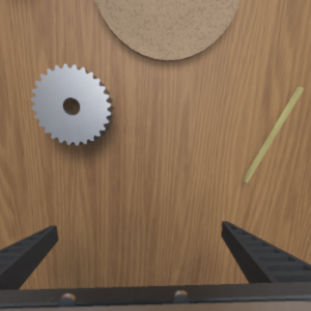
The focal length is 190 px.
the gear located at column 61, row 103 in-plane TCP correction = 0.049 m to the left, 0.076 m up
fingers to the gear located at column 61, row 103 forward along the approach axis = 0.021 m
required lateral move for the driver bit located at column 273, row 133 = right
depth at the driver bit located at column 273, row 133 = 0.145 m
